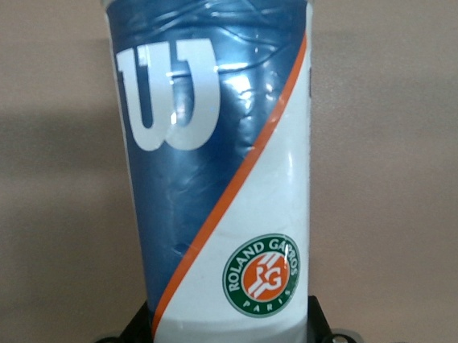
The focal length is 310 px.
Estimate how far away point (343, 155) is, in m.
0.174
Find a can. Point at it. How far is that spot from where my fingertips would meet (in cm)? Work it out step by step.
Where the fingertips would meet: pixel (232, 307), depth ≈ 16.4 cm
Can: pixel (212, 72), depth ≈ 8.4 cm
Forward = object depth − fingertip depth = 8.4 − 16.4 = -8.0 cm
Right of the fingertips ≈ 0.0 cm
Down from the fingertips ≈ -9.3 cm
Straight-line distance = √(forward² + right² + down²) = √((-8.0)² + 0.0² + (-9.3)²) = 12.3 cm
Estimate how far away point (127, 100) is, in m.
0.093
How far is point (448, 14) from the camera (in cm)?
16.4
